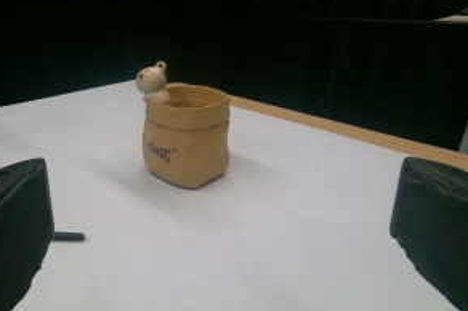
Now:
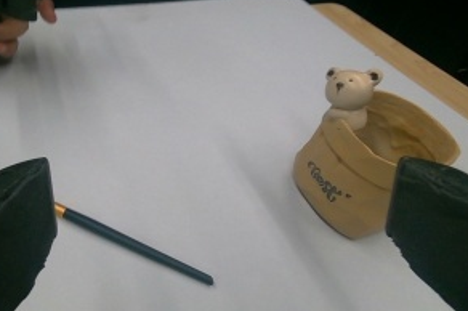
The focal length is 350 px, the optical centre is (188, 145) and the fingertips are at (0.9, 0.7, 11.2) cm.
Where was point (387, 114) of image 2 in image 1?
[190, 100]
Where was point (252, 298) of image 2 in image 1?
[120, 239]
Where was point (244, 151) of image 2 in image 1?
[105, 164]
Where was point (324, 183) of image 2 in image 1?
[159, 150]
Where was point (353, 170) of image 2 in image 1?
[169, 128]
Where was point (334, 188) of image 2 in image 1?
[165, 150]
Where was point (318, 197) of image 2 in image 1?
[161, 166]
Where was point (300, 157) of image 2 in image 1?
[144, 148]
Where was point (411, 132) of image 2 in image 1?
[206, 103]
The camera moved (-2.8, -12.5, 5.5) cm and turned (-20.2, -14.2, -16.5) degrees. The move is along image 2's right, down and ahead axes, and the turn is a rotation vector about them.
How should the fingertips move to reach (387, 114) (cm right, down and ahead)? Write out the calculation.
In image 1: (190, 100)
Lens distortion: small
With the camera's turn undone = (190, 100) rotated by (20.2, 14.2, 16.5) degrees = (319, -24)
Disparity in y = -24 − 114 = -138 px
Pixels from centre = -24 − 145 = -169 px
Depth = (focal length × move down − pixels from centre × move ahead) / disparity = (350 × (-12.5) − (-169) × 5.5) / (-138) = (-4375 − (-929.5)) / (-138) = -3445.5 / (-138) = 25.0 cm
Right of the camera = (x − centre x) × depth / focal length = (387 − 188) × 25.0 / 350 = 14.2 cm
Down from the camera = (y − centre y) × depth / focal length = (114 − 145) × 25.0 / 350 = -2.2 cm
From the fingertips = (right, down, depth) − fingertips = (14.2, -2.2, 25.0) − (0.9, 0.7, 11.2) = (13.3, -2.9, 13.8) cm
Between the fingers? no
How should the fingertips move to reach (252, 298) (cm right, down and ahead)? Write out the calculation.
In image 1: (120, 239)
Lens distortion: small
With the camera's turn undone = (120, 239) rotated by (20.2, 14.2, 16.5) degrees = (203, 104)
Disparity in y = 104 − 298 = -194 px
Pixels from centre = 104 − 145 = -41 px
Depth = (focal length × move down − pixels from centre × move ahead) / disparity = (350 × (-12.5) − (-41) × 5.5) / (-194) = (-4375 − (-225.5)) / (-194) = -4149.5 / (-194) = 21.4 cm
Right of the camera = (x − centre x) × depth / focal length = (252 − 188) × 21.4 / 350 = 3.9 cm
Down from the camera = (y − centre y) × depth / focal length = (298 − 145) × 21.4 / 350 = 9.4 cm
From the fingertips = (right, down, depth) − fingertips = (3.9, 9.4, 21.4) − (0.9, 0.7, 11.2) = (3.0, 8.7, 10.2) cm
Between the fingers? no
